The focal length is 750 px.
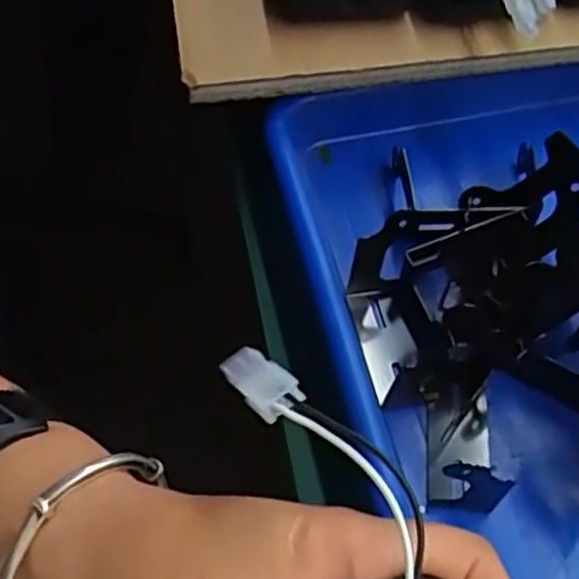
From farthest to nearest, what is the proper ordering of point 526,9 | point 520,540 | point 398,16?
point 398,16 → point 526,9 → point 520,540

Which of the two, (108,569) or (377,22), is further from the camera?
(377,22)

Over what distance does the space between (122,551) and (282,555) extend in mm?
42

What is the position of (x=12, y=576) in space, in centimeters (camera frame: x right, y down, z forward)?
(-8.1, 8.4, 21.6)

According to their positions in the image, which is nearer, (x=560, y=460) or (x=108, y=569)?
(x=108, y=569)

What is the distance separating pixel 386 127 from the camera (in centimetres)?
40.6

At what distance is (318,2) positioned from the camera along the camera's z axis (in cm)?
37.0

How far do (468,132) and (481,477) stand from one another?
219 millimetres

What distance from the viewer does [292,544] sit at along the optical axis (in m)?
0.191

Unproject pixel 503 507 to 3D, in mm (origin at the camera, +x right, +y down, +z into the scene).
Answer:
(85, 86, 293)

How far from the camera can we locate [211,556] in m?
0.189

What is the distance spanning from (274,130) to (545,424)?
0.609 ft

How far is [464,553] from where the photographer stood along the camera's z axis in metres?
0.196

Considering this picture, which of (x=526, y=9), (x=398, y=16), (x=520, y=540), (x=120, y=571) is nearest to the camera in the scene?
(x=120, y=571)

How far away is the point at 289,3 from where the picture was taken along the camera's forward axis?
0.377 m

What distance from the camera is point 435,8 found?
37.4 cm

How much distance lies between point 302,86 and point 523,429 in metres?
0.192

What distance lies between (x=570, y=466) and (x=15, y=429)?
21.5cm

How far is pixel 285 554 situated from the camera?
18.9 cm

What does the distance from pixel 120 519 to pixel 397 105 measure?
0.277m

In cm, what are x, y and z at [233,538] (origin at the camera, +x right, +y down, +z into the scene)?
(-1.5, 6.5, 19.2)

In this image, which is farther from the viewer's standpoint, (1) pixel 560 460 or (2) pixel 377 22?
(2) pixel 377 22

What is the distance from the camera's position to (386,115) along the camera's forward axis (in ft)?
1.325
